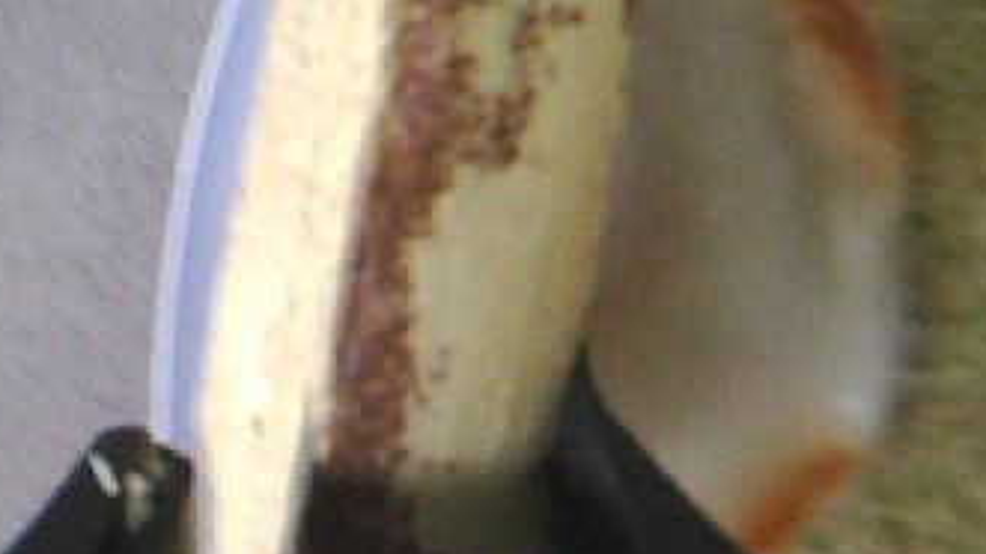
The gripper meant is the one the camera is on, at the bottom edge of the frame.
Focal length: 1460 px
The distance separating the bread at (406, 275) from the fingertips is 2.7 centimetres.
